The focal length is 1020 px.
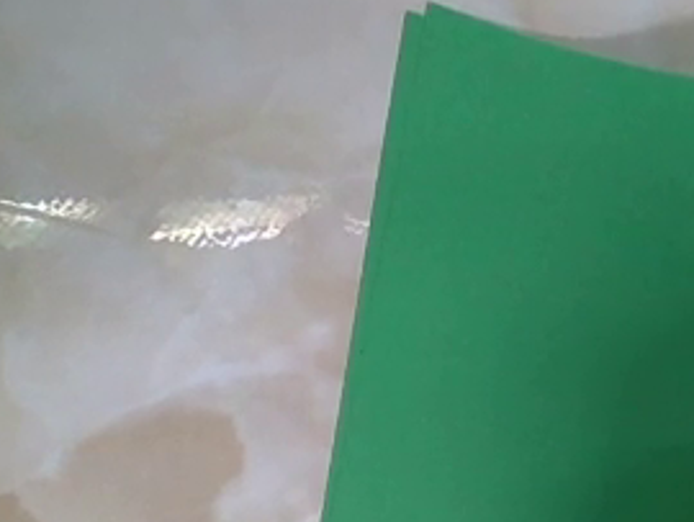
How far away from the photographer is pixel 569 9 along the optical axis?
170 mm

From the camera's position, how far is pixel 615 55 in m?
0.175

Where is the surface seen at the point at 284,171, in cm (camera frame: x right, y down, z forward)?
(-0.9, -1.3, 15.0)

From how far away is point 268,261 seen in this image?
0.493ft

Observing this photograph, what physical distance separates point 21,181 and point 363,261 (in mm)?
50

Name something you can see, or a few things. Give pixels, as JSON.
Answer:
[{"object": "green sheet", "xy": [571, 363]}]

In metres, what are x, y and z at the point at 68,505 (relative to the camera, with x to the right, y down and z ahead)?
(-0.037, 0.033, 0.140)

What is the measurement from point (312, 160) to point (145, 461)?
0.161 feet

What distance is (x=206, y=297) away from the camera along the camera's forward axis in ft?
0.481

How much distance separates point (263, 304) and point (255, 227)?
0.011 metres

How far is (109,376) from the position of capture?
141mm

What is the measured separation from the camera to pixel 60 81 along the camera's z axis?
0.444ft

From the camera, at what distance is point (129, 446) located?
0.471 ft

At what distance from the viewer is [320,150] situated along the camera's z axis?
0.500 feet

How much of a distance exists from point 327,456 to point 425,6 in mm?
71
